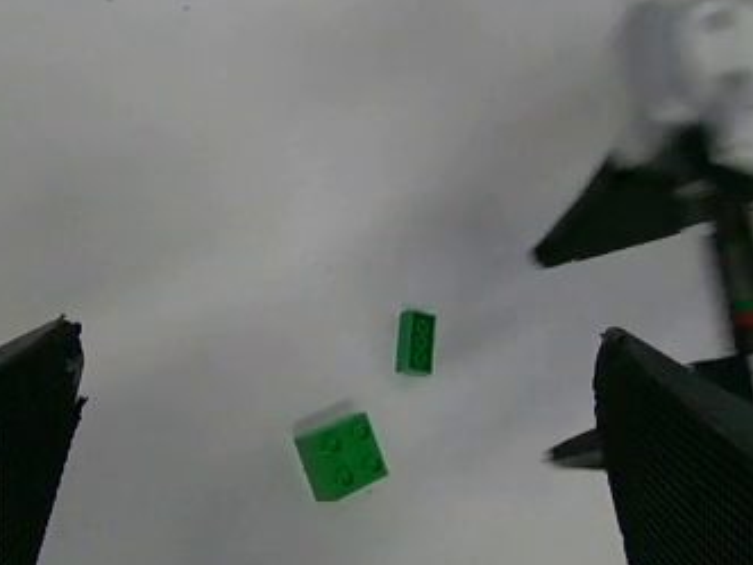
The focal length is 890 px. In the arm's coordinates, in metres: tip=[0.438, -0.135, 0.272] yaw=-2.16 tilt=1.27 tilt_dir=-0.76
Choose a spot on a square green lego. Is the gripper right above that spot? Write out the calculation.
Square green lego: pixel (339, 450)
Going straight down, the gripper lands at: (56, 464)
Error right in the picture ≈ 0.121 m
Error up in the picture ≈ 0.012 m
Picture right, in the arm's axes = (cos(yaw), sin(yaw)) = (cos(-2.16), sin(-2.16)) = (-0.556, -0.831)
Picture up, in the arm's axes = (-sin(yaw), cos(yaw)) = (0.831, -0.556)
Move = error right · picture right + error up · picture up = 0.121 · (-0.556, -0.831) + 0.012 · (0.831, -0.556) = (-0.057, -0.107) m
Goal = tip + move = (0.438, -0.135) + (-0.057, -0.107) = (0.381, -0.242) m
Distance to move = √((-0.057)² + (-0.107)²) = 0.121 m
Lined up (within 0.02 m)? 0.121 ≥ 0.02, so no
